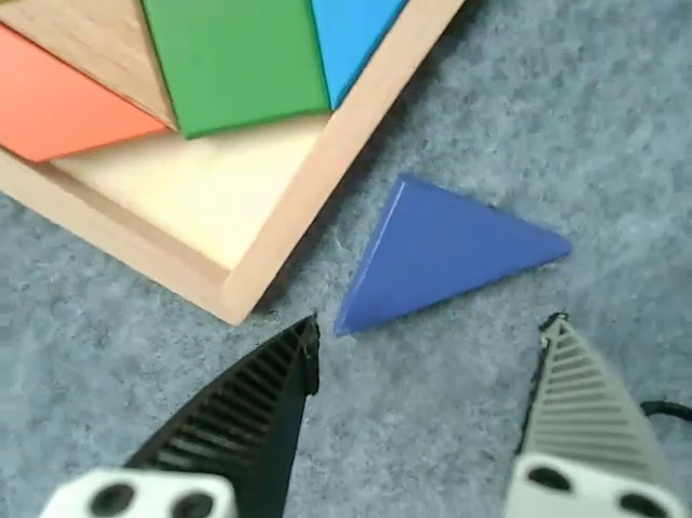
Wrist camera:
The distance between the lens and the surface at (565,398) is 3.6 inches.
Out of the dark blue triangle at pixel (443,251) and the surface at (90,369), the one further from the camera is the surface at (90,369).
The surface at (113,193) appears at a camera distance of 5.0 inches.
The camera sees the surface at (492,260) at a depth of 4.8 inches.
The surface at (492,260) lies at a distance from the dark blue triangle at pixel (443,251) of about 0.5 inches.
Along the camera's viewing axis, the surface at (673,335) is 5.5 inches out.
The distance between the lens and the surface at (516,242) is 4.8 inches.
